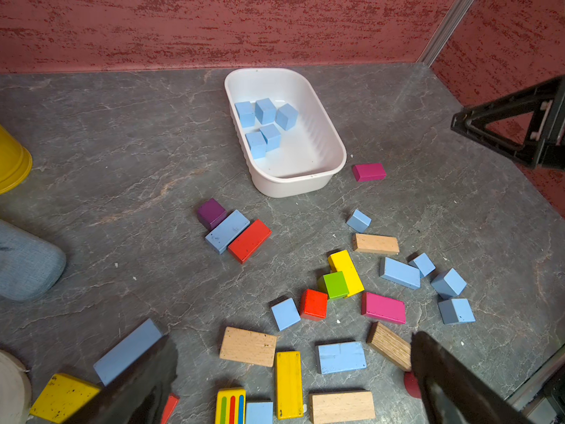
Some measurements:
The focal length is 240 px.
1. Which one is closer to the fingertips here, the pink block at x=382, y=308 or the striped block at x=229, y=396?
The striped block.
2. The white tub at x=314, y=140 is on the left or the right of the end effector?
Right.
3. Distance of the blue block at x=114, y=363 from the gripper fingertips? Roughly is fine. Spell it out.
Twenty-six centimetres.
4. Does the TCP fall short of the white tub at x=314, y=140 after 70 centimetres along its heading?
Nope.
